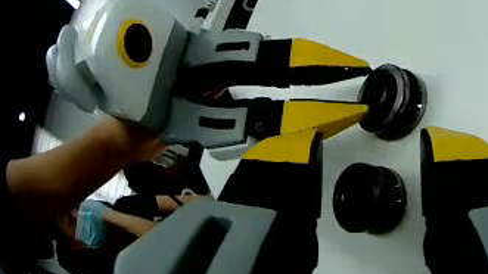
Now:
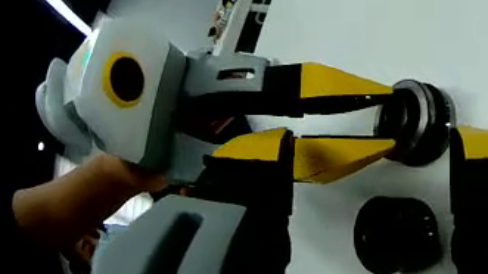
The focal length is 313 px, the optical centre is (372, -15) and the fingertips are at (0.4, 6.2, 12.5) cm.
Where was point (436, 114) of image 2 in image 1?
[410, 95]
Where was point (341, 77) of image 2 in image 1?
[326, 51]
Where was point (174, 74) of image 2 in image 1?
[176, 45]
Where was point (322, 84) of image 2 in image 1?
[309, 56]
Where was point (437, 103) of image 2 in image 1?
[412, 87]
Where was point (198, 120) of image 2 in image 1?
[195, 88]
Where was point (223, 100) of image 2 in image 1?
[220, 70]
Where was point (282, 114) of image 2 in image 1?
[271, 84]
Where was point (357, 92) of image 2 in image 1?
[339, 63]
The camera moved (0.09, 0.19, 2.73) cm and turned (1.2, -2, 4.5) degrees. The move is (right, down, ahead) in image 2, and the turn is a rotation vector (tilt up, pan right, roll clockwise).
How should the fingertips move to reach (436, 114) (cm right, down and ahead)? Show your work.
Same point in image 1: (410, 95)
Lens distortion: too large to triangulate
Depth ≈ 12.7 cm
Right of the camera ≈ 2.8 cm
Down from the camera ≈ 5.6 cm
Offset = (right, down, depth) - fingertips = (2.8, 5.6, 12.7) - (0.4, 6.2, 12.5) = (2.4, -0.6, 0.2) cm
Between the fingers? maybe
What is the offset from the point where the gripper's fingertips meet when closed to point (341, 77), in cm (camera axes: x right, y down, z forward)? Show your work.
Same point in image 1: (326, 51)
Lens distortion: too large to triangulate
Depth ≈ 14.9 cm
Right of the camera = (x - centre x) · depth / focal length = (341 - 372) · 14.9 / 313 = -1.5 cm
Down from the camera = (y - centre y) · depth / focal length = (77 - (-15)) · 14.9 / 313 = 4.4 cm
Offset = (right, down, depth) - fingertips = (-1.5, 4.4, 14.9) - (0.4, 6.2, 12.5) = (-1.9, -1.8, 2.4) cm
Between the fingers? no
